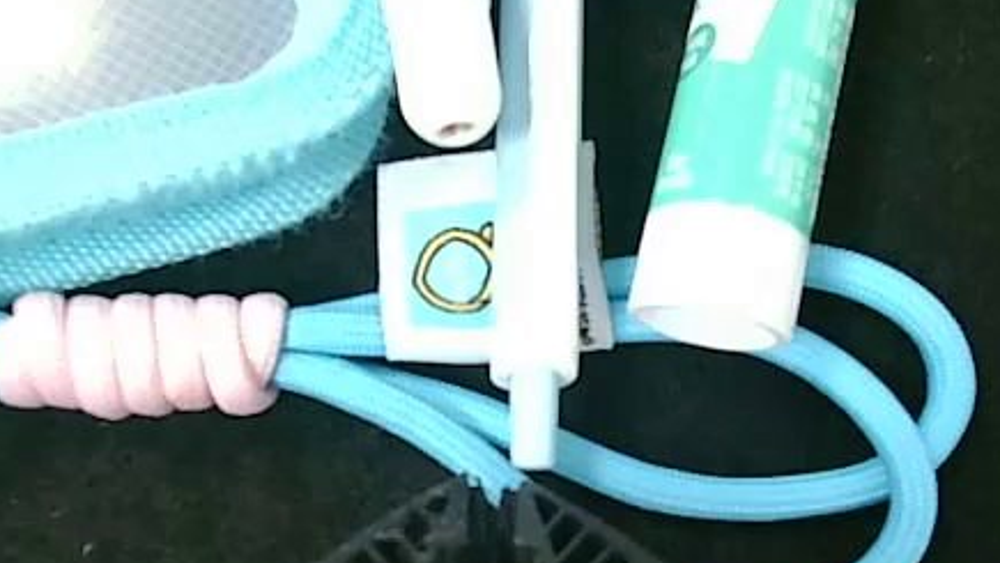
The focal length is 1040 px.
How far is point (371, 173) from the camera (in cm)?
14.4
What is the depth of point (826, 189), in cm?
14.5
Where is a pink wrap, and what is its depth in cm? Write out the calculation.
Location: (132, 357)
Edge pixels: (136, 295), (136, 414)
Apparent size = 414 - 295 = 119 px
Physical size ≈ 1.5 cm
Depth = focal length · physical size / apparent size = 1040 · 1.5 / 119 = 13.1 cm
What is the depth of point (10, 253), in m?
0.13
